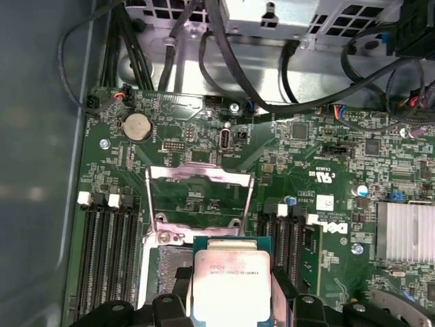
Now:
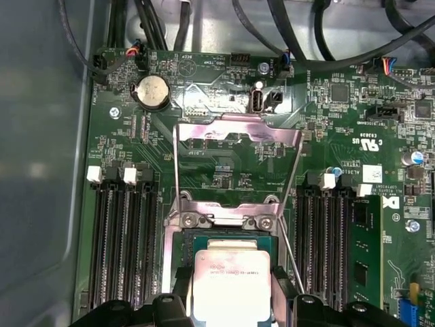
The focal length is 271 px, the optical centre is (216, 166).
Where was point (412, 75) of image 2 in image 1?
[364, 117]
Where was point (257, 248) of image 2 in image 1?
moved
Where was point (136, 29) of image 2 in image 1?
[126, 67]
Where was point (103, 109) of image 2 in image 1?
[94, 140]
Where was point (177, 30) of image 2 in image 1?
[162, 69]
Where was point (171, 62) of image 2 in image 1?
[154, 100]
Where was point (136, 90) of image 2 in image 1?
[122, 125]
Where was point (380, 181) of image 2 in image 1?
[331, 209]
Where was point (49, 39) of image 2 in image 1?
[49, 90]
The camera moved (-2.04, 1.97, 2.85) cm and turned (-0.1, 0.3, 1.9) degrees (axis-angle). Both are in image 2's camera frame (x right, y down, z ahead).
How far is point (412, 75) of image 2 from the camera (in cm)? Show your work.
In image 1: (364, 117)
Lens distortion: small
Corrected for the turn = (364, 117) rotated by (0.1, -0.3, -1.9) degrees = (361, 112)
Disparity in x = 361 - 412 = -51 px
Pixels from centre = 361 - 216 = 145 px
Depth = (focal length * move right - pixels from centre * move ahead) / disparity = (271 * (-2.04) - 145 * 2.85) / (-51) = (-552.84 - 413.25) / (-51) = -966.09 / (-51) = 18.9 cm
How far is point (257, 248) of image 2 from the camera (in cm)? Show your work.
In image 1: it moved, so can't triangulate
Estimated depth: about 15.6 cm
